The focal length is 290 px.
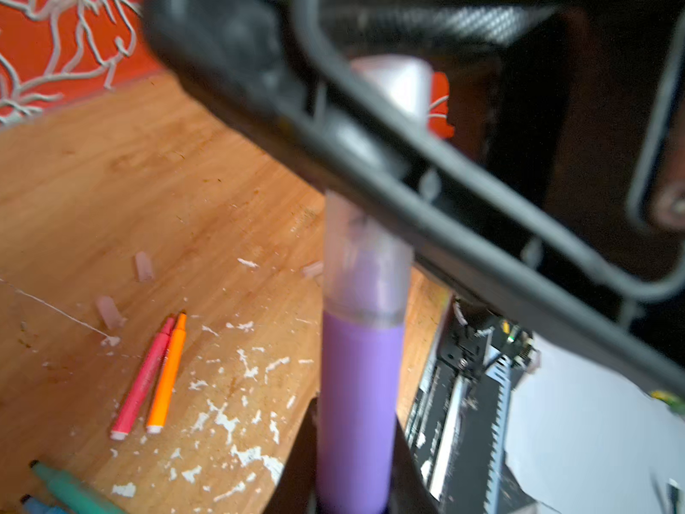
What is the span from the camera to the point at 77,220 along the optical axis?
39.2cm

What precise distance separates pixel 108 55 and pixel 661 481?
112.2 centimetres

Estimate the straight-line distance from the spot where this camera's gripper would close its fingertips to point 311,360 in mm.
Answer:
300

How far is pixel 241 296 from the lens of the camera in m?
0.400

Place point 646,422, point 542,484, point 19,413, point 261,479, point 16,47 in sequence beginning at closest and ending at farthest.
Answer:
point 261,479 → point 19,413 → point 542,484 → point 16,47 → point 646,422

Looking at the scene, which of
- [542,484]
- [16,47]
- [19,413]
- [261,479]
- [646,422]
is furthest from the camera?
[646,422]

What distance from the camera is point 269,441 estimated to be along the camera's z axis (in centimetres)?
32.5

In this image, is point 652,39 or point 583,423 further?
point 583,423

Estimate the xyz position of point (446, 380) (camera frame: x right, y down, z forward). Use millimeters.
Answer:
(149, 165, 419)

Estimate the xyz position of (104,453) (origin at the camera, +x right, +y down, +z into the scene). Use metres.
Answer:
(-0.232, 0.178, 0.286)

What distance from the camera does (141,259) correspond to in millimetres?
382

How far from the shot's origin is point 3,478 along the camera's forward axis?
0.858 feet

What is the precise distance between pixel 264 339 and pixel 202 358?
7.4cm

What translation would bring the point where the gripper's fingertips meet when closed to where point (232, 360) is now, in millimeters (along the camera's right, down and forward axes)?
(-135, 70, 262)

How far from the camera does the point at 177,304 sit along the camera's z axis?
0.373 metres

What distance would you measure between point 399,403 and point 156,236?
401 millimetres

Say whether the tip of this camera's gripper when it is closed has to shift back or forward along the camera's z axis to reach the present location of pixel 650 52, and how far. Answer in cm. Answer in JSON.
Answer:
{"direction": "back", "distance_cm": 5.6}

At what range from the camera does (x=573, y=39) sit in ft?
0.159

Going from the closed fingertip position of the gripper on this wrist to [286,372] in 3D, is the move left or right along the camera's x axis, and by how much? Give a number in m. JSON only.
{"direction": "left", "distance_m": 0.069}

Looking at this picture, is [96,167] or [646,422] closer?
[96,167]

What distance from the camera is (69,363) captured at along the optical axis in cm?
31.3

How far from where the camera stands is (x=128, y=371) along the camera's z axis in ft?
1.063

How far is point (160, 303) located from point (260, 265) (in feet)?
0.440

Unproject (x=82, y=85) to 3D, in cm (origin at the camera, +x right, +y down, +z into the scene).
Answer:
(-47.8, -29.5, 51.8)

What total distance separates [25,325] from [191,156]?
12.23 inches

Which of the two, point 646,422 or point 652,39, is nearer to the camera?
point 652,39

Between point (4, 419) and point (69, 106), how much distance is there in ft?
1.521
